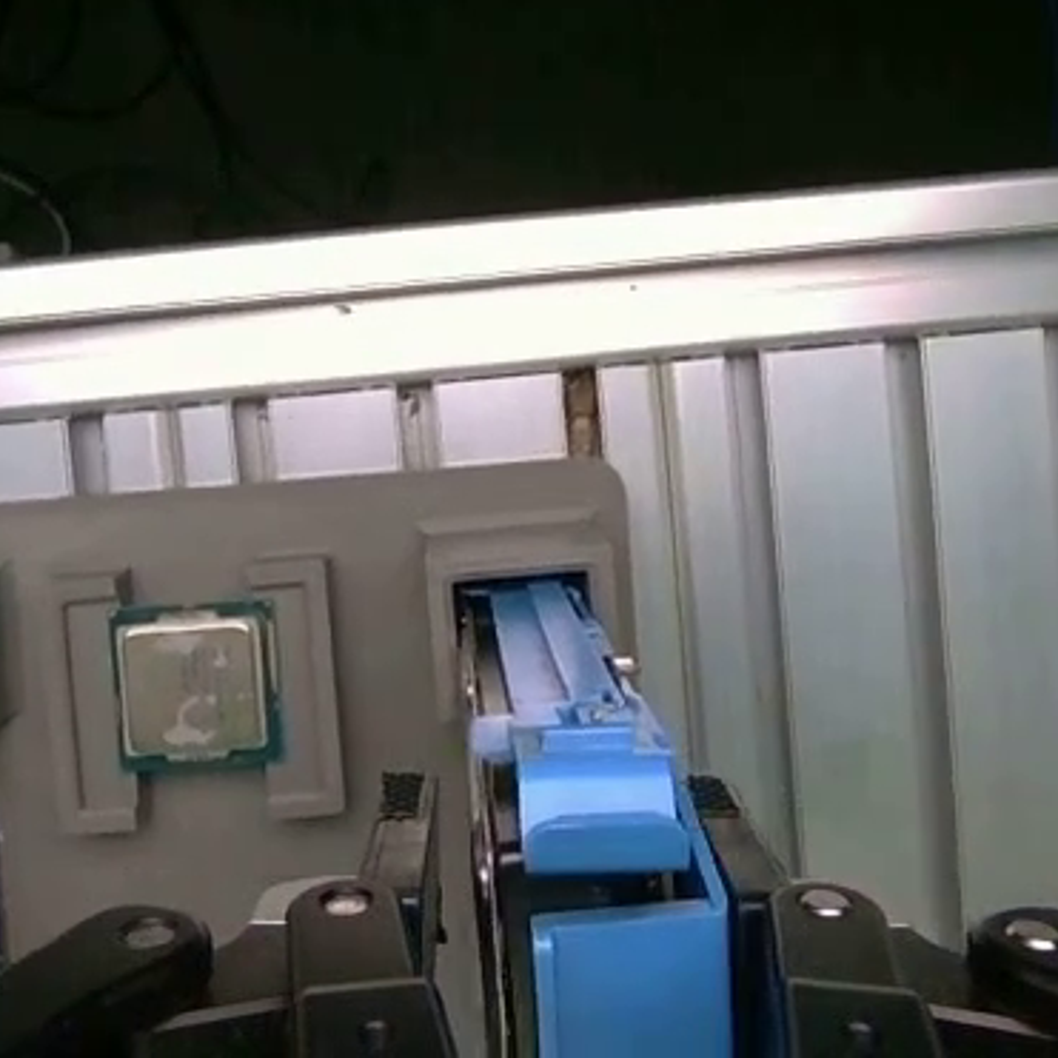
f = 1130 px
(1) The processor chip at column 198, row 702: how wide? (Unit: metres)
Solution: roughly 0.033 metres
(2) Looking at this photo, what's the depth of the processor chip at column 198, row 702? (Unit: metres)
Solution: Depth: 0.254 metres.
